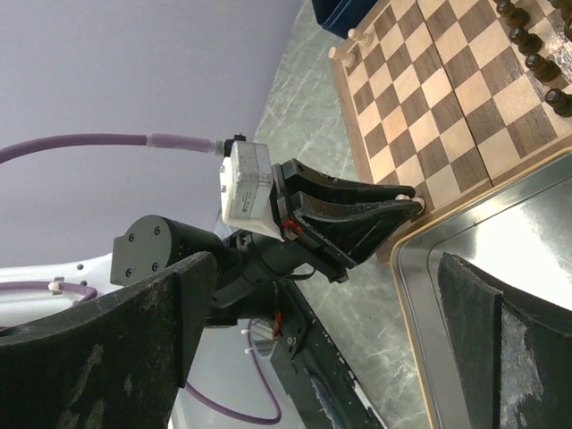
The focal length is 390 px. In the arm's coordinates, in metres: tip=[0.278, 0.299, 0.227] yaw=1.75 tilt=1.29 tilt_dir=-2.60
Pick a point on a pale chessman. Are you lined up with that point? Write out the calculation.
Pale chessman: at (353, 34)
Going straight down, the gripper lands at: (562, 283)
Offset right in the picture ≈ -0.164 m
Offset up in the picture ≈ 0.285 m
Picture right, in the arm's axes = (cos(yaw), sin(yaw)) = (cos(1.75), sin(1.75)) = (-0.178, 0.984)
Picture up, in the arm's axes = (-sin(yaw), cos(yaw)) = (-0.984, -0.178)
Move = offset right · picture right + offset up · picture up = -0.164 · (-0.178, 0.984) + 0.285 · (-0.984, -0.178) = (-0.251, -0.212) m
Target = tip + move = (0.278, 0.299) + (-0.251, -0.212) = (0.027, 0.087) m
Distance to move = √((-0.251)² + (-0.212)²) = 0.329 m
Lined up (within 0.02 m)? 0.329 ≥ 0.02, so no
